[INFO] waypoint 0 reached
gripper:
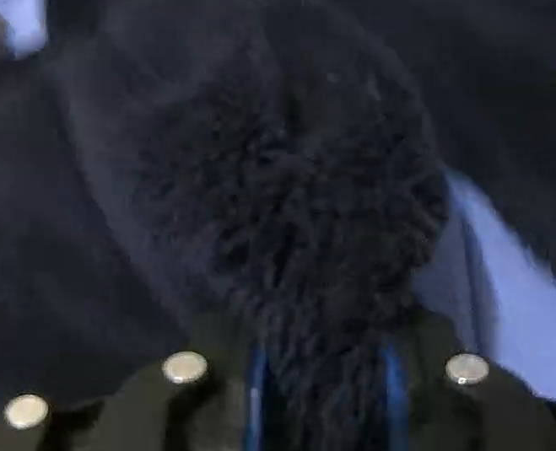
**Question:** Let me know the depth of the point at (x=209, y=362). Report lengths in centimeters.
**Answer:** Maybe 9.0 centimetres.

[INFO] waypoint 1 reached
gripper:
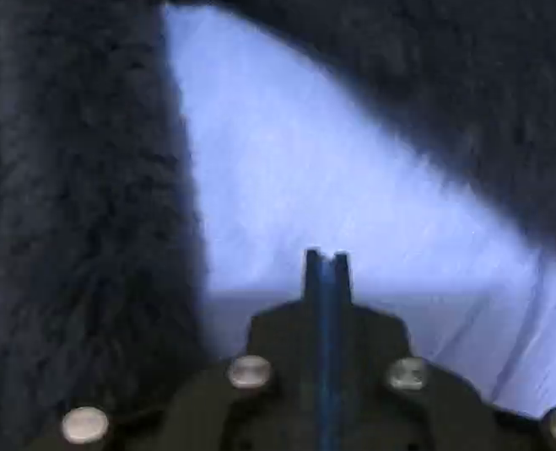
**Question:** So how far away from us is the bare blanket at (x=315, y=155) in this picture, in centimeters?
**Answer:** I'd say 14.9 centimetres.

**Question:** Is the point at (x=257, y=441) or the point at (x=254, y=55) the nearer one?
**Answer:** The point at (x=257, y=441) sits closer.

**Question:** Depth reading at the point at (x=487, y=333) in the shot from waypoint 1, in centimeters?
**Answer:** Roughly 12.3 centimetres from the viewpoint.

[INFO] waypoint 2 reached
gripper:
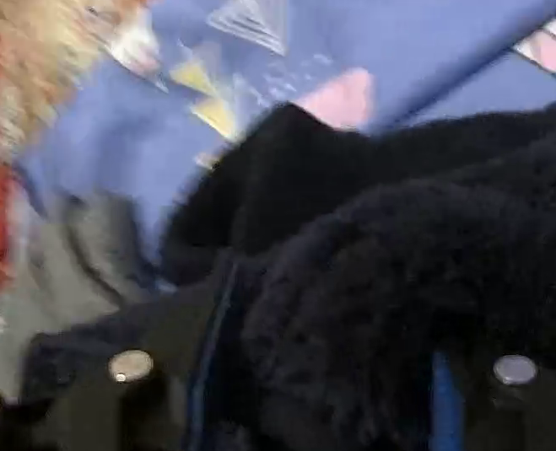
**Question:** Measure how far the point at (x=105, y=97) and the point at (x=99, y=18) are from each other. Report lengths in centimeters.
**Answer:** Roughly 8.2 centimetres.

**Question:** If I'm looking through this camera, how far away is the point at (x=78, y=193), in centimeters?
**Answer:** It's 60.2 centimetres away.

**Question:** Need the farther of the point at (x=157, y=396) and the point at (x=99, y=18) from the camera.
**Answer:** The point at (x=99, y=18) is farther.

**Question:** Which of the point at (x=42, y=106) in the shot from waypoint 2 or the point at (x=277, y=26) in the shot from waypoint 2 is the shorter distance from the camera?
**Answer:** That's the point at (x=277, y=26) in the shot from waypoint 2.

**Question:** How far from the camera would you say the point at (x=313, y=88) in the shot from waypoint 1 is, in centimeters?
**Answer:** 15.6 centimetres, roughly.

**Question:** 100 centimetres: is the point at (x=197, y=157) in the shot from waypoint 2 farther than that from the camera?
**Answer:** no

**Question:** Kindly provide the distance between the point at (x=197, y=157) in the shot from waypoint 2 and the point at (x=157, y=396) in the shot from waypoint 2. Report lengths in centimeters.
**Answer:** It's about 38.9 centimetres.

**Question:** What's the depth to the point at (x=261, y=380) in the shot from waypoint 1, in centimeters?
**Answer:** Close to 8.2 centimetres.

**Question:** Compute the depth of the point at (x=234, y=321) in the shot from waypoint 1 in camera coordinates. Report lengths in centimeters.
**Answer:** The point at (x=234, y=321) in the shot from waypoint 1 sits about 13.9 centimetres away.

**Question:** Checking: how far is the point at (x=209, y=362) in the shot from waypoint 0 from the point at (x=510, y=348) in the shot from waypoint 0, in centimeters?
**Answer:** Somewhere around 15.3 centimetres.

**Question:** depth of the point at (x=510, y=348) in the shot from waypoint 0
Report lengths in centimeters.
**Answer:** 19.6 centimetres from the camera.

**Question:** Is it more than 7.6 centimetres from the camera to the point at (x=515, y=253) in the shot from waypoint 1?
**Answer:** yes

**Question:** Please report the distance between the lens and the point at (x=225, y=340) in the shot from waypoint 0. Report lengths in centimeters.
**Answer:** 9.7 centimetres.

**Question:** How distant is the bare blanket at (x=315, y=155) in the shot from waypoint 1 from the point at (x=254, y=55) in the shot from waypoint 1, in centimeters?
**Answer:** I'd say 4.3 centimetres.

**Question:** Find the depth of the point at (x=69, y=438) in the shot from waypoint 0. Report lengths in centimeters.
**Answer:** I'd say 7.5 centimetres.

